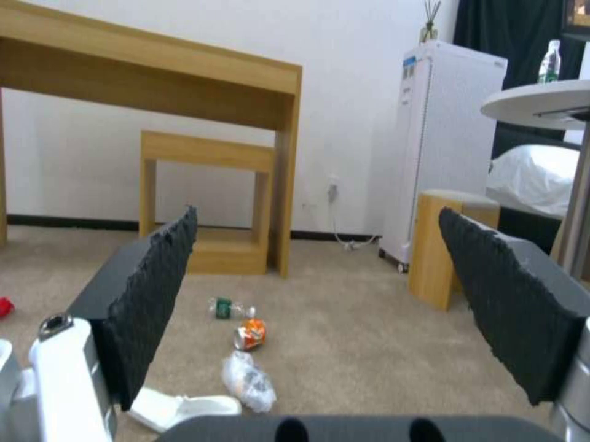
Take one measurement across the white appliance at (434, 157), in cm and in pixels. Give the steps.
Physical size ≈ 58.3 cm
Opposite edges: (393, 151), (488, 167)
Apparent size = √((488 − 393)² + (167 − 151)²) = 96 px
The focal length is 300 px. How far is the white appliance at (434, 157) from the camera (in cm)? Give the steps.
Distance from the camera = focal length × physical size / apparent size = 300 × 58.3 / 96 = 182.2 cm
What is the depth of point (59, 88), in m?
1.423
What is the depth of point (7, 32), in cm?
108.2
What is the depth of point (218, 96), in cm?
158.2
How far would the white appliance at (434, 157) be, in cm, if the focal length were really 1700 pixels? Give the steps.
Distance from the camera = focal length × physical size / apparent size = 1700 × 58.3 / 96 = 1032.4 cm
